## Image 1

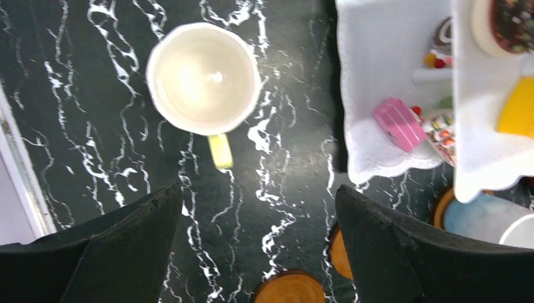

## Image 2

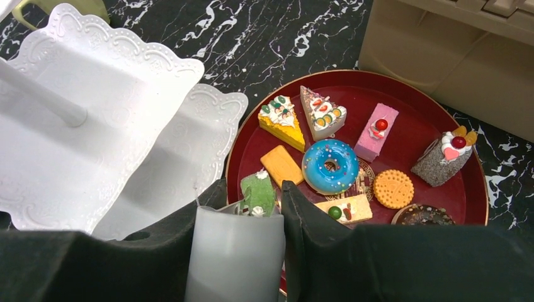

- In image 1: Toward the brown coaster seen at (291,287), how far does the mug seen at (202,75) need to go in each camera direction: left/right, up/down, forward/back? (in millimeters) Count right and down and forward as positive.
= 95, 262, 154
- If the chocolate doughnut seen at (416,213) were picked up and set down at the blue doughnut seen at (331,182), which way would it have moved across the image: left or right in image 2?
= left
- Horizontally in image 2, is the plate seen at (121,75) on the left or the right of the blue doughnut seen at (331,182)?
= left
